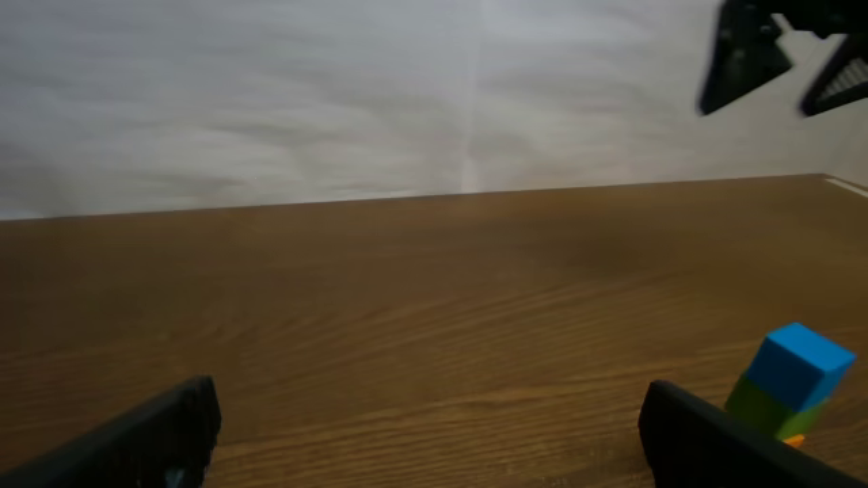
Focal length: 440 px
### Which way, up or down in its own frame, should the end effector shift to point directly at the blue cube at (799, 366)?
Down.

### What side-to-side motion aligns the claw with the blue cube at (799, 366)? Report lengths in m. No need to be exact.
0.17 metres to the right.

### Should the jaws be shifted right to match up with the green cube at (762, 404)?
Yep.

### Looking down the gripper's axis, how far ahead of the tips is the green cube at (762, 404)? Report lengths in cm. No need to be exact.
Approximately 11 centimetres.

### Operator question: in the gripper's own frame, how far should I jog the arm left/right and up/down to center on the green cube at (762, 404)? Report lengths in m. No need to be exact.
0.17 metres to the right and 0.10 metres down.

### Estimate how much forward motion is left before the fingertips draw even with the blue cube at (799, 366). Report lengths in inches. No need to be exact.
Approximately 4 inches.

